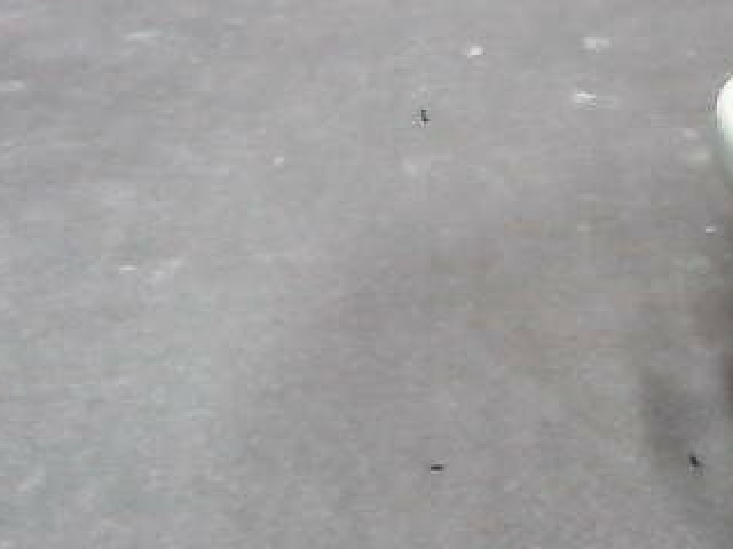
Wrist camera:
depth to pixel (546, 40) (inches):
22.6
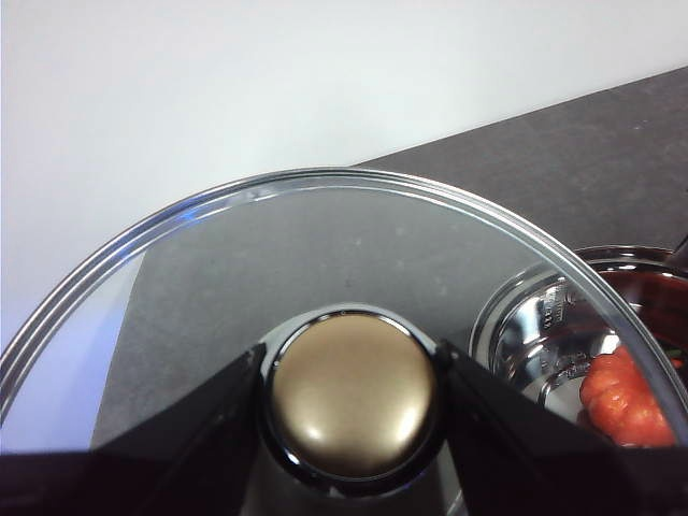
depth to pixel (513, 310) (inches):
16.5
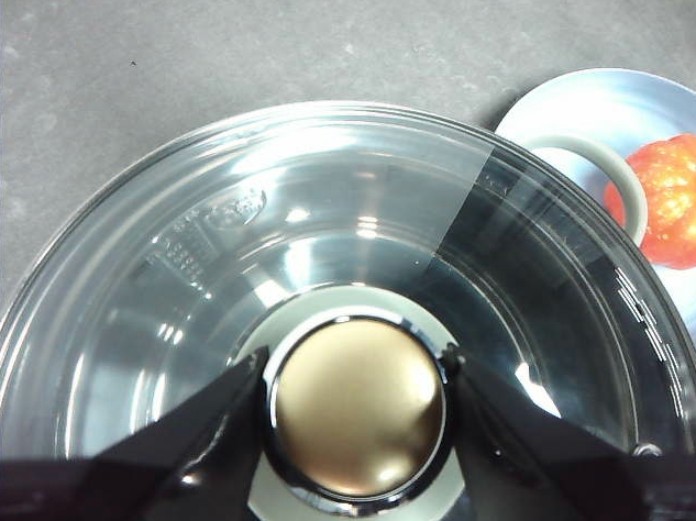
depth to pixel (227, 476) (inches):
3.7
